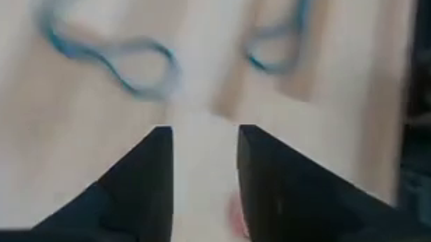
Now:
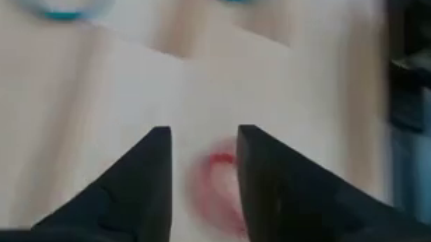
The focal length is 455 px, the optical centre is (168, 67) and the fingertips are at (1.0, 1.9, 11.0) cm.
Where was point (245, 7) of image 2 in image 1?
[282, 75]
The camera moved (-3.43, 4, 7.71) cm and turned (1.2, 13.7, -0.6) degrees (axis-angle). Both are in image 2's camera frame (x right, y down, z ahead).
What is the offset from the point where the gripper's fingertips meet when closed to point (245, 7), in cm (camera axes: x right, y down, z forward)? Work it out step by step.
Same point in image 1: (282, 75)
Lens distortion: small
Without the rotation = (282, 75) rotated by (-1.2, -13.7, 0.6) degrees = (171, 85)
Shift in y = 85 − 7 = 78 px
Pixels from centre = 85 − 67 = 18 px
Depth = (focal length × move down − pixels from centre × move ahead) ÷ shift = (455 × 4 − 18 × 7.71) ÷ 78 = (1820 − 138.78) ÷ 78 = 1681.22 ÷ 78 = 21.6 cm
Right of the camera = (x − centre x) × depth ÷ focal length = (245 − 168) × 21.6 ÷ 455 = 3.7 cm
Down from the camera = (y − centre y) × depth ÷ focal length = (7 − 67) × 21.6 ÷ 455 = -2.8 cm
Offset = (right, down, depth) − fingertips = (3.7, -2.8, 21.6) − (1.0, 1.9, 11.0) = (2.7, -4.7, 10.6) cm
Between the fingers? no
